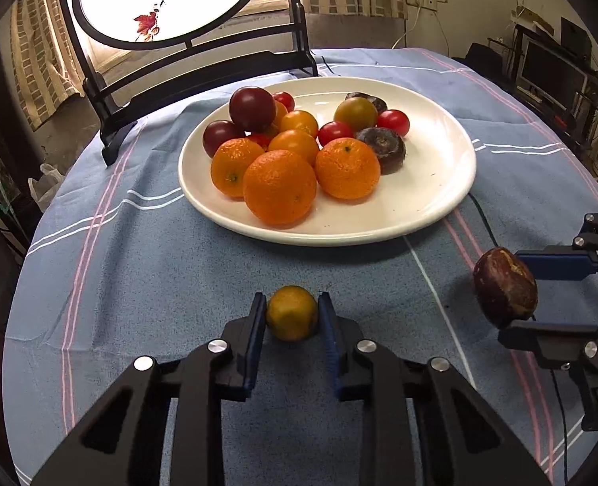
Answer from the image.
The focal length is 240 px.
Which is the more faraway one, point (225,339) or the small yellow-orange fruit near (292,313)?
the small yellow-orange fruit near (292,313)
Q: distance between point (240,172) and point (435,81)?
426 mm
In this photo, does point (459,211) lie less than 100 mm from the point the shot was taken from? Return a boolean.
false
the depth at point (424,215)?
118 mm
